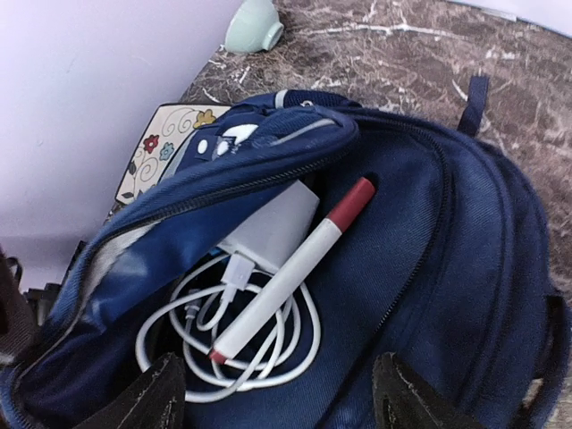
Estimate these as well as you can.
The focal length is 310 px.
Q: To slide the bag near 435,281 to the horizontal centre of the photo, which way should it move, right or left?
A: left
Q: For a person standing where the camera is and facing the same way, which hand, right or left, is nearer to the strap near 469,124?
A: right
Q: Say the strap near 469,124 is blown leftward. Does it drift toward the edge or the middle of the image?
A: the middle
